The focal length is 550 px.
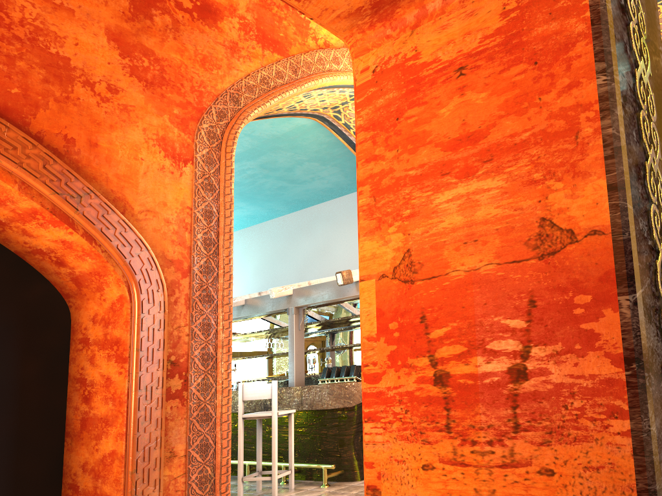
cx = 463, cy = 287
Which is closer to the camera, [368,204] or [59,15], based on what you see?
[368,204]

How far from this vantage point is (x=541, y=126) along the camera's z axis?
186 centimetres

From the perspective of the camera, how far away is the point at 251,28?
179 inches

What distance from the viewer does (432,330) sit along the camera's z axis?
79.8 inches

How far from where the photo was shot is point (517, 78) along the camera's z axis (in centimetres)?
193

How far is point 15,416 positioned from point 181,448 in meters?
1.08

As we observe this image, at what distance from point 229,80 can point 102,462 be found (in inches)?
114

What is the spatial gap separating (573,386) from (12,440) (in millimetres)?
3793

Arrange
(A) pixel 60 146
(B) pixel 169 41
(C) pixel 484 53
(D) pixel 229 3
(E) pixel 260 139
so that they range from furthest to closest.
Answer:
1. (E) pixel 260 139
2. (D) pixel 229 3
3. (B) pixel 169 41
4. (A) pixel 60 146
5. (C) pixel 484 53

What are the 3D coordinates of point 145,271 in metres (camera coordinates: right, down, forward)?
(-2.06, -0.10, 3.57)

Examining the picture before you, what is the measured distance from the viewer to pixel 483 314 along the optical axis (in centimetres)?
191

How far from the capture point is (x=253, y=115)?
4.38 m

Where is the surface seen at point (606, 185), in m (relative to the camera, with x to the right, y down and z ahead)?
(0.44, -0.32, 1.71)

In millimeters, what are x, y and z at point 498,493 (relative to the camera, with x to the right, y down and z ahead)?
(125, 677, 1811)

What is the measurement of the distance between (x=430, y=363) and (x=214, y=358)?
250 centimetres

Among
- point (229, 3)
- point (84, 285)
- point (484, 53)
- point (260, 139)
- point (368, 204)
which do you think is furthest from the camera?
point (260, 139)

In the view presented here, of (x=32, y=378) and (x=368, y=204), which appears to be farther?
(x=32, y=378)

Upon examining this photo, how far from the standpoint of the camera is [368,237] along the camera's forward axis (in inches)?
88.9

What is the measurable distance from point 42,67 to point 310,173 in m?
5.19

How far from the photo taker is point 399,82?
7.36 ft

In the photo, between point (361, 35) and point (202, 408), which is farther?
point (202, 408)

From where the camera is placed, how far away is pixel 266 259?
417 inches

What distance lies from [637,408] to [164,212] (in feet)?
11.4
